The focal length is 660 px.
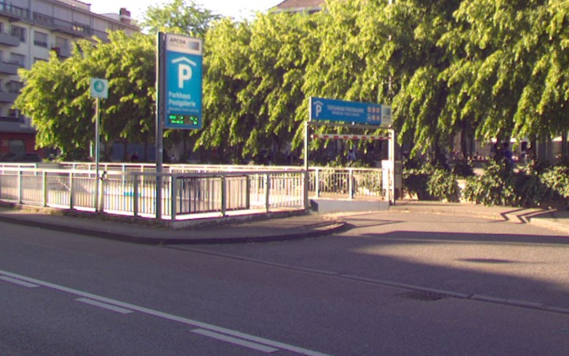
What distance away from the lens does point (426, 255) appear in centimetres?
1067

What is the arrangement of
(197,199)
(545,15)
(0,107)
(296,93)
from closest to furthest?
(197,199), (545,15), (296,93), (0,107)

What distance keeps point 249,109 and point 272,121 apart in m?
2.22

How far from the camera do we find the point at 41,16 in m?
73.3

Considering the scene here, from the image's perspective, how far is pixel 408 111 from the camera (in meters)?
20.1

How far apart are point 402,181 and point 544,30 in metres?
7.10

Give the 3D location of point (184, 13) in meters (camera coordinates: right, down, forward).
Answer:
(-8.33, -13.58, 56.38)

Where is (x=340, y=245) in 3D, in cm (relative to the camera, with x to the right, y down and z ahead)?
(104, 117, 1199)

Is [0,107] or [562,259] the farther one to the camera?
[0,107]

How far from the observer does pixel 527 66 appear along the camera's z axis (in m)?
16.3

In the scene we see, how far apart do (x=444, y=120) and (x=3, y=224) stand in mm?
11726

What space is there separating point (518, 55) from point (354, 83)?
7.77 m

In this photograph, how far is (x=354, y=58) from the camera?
21.8m

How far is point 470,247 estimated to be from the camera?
36.6 feet

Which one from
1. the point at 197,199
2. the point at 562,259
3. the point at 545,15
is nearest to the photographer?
the point at 562,259

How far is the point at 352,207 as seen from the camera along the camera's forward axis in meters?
20.2

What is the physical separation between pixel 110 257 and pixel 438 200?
12099 millimetres

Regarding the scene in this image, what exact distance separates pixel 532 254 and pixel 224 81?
20.3m

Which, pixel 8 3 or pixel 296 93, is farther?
pixel 8 3

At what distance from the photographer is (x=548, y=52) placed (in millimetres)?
15917

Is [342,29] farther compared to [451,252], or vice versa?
[342,29]

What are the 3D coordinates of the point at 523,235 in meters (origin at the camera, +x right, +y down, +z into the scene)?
(4.58, 1.07, 12.50)

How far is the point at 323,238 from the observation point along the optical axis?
1290cm
